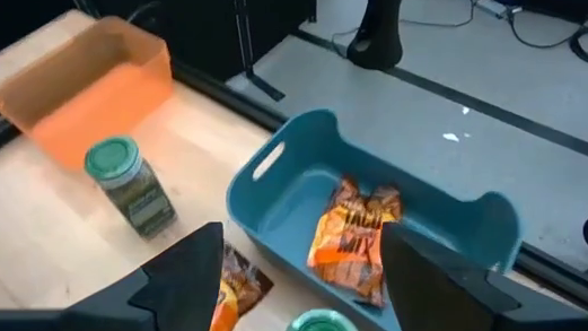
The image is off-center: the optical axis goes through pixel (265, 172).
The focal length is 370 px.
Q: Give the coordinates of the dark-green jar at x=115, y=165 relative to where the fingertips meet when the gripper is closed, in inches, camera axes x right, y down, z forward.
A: (-5.2, -0.9, 7.1)
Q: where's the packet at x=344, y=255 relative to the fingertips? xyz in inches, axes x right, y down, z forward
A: (2.3, 2.2, 8.4)
